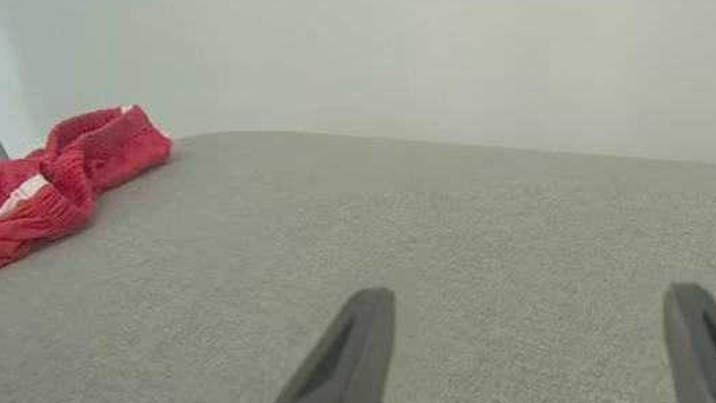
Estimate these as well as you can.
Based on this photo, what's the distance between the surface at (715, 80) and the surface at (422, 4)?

274 mm

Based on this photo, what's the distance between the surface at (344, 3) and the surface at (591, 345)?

539 mm

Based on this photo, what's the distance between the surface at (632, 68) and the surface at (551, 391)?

395 mm

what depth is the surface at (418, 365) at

240 mm

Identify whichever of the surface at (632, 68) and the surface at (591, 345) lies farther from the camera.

the surface at (632, 68)

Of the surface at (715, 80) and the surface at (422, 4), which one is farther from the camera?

the surface at (422, 4)

